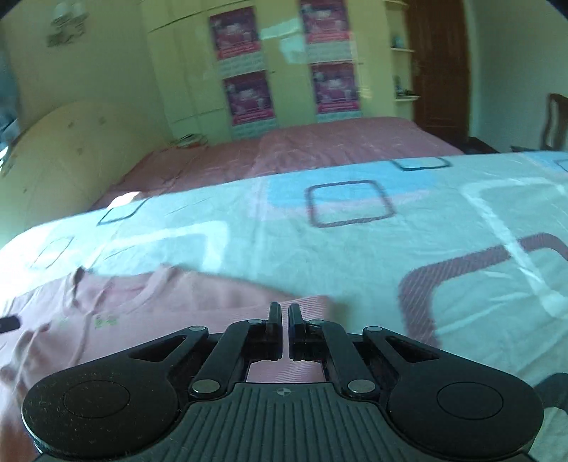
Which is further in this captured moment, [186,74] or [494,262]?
[186,74]

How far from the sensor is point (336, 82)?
1.902 m

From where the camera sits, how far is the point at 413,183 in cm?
34.7

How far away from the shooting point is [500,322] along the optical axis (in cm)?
15.8

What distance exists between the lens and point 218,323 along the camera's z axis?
20.9 centimetres

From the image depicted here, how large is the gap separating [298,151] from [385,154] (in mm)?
413

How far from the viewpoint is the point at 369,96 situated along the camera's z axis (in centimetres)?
195.3

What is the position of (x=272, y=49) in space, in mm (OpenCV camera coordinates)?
(-95, -1606, 1743)

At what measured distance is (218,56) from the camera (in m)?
1.770

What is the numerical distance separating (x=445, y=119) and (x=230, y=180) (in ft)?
8.590

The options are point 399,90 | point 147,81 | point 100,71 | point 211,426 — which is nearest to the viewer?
point 211,426

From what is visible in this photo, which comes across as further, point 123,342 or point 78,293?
point 78,293

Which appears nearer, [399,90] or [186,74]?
[186,74]

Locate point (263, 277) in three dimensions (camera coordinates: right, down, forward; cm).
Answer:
(-2.0, 3.0, 25.3)

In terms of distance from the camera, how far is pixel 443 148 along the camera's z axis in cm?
98.3

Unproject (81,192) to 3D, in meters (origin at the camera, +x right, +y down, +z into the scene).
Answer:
(-1.094, -0.287, 1.103)

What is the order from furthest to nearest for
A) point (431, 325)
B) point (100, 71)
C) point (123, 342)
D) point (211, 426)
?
point (100, 71)
point (123, 342)
point (431, 325)
point (211, 426)

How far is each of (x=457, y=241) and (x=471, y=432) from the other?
258mm

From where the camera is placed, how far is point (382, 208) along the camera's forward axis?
31.1cm

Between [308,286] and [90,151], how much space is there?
1578 millimetres

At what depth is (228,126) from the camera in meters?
2.171

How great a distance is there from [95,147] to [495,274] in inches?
69.60

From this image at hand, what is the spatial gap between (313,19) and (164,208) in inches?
84.39
